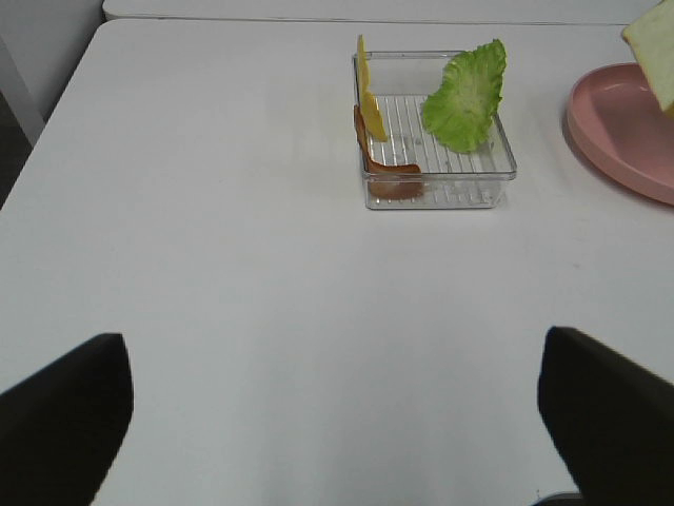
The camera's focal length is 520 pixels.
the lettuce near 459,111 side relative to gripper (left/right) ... right
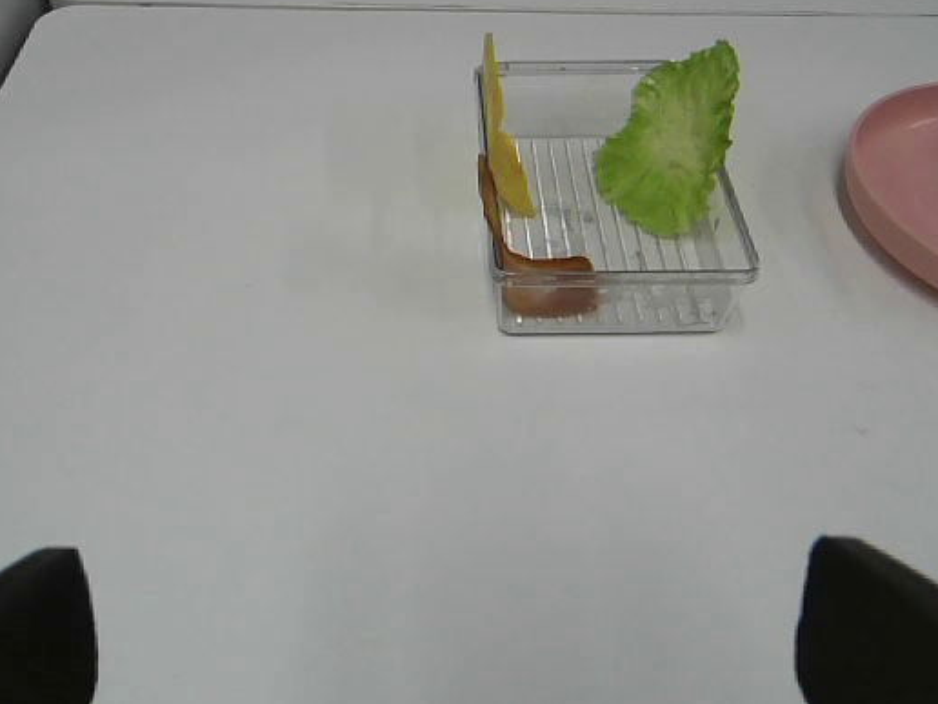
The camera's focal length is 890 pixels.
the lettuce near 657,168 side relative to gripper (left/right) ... right
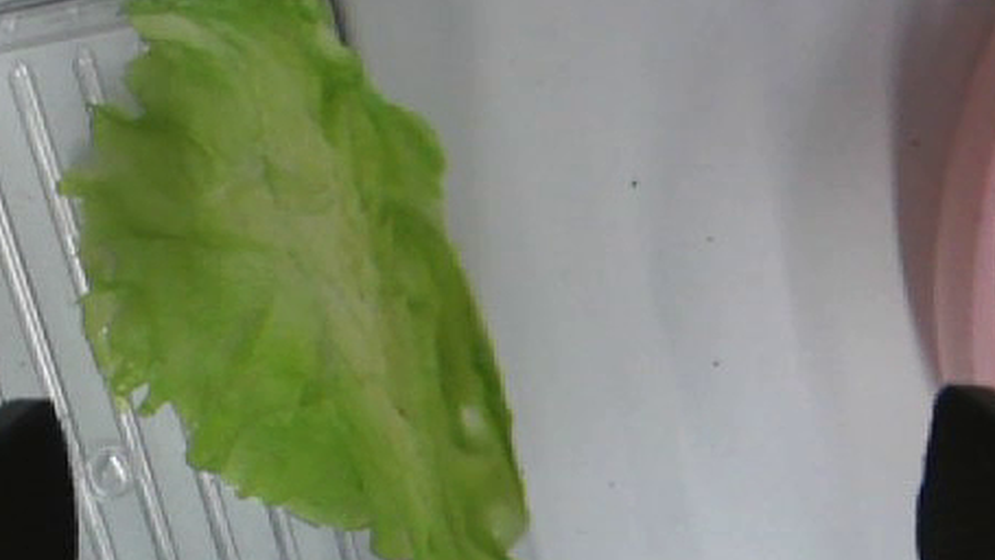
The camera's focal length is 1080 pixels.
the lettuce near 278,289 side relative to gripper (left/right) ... left
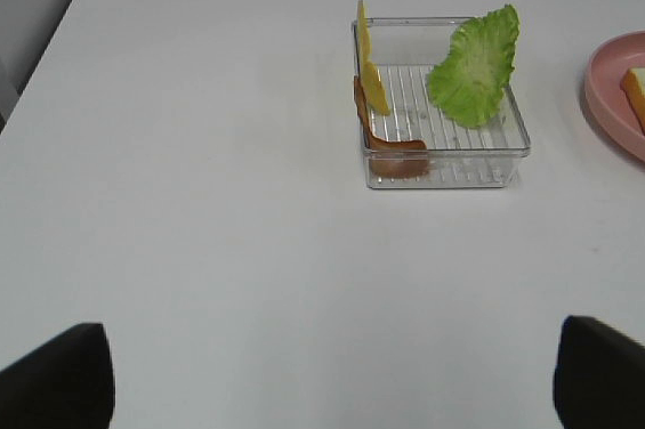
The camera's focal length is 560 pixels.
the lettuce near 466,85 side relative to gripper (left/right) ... right
